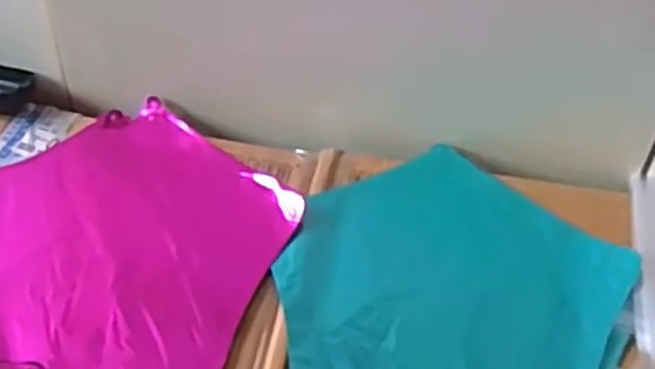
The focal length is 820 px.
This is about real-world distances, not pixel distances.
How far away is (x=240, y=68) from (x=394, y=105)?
0.14 m

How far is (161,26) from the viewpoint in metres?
0.67

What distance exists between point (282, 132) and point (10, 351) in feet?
1.01

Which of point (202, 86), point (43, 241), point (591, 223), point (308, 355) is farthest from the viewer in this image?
point (202, 86)

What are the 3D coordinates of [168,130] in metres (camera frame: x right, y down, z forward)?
(-0.131, -0.045, 0.666)

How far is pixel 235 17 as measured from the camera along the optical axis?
2.211 feet

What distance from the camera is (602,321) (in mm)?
544

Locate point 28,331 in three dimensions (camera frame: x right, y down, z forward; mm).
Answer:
(-191, 94, 504)

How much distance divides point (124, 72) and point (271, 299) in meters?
0.26

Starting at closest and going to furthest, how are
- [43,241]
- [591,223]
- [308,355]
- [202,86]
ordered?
[308,355]
[43,241]
[591,223]
[202,86]

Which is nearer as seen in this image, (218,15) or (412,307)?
(412,307)

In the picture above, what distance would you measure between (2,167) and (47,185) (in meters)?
0.05

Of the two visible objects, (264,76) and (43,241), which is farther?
(264,76)

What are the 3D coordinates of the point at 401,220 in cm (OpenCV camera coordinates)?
(5.0, 2.6, 60.1)

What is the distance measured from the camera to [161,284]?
21.52 inches

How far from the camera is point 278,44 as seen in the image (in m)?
0.69

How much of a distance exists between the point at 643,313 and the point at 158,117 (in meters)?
0.38

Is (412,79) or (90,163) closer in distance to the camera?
(90,163)

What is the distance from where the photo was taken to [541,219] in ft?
2.00

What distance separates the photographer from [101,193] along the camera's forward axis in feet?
1.98

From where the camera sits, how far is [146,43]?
0.67m

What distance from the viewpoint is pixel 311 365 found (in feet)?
1.66

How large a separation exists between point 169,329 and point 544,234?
26.6 centimetres
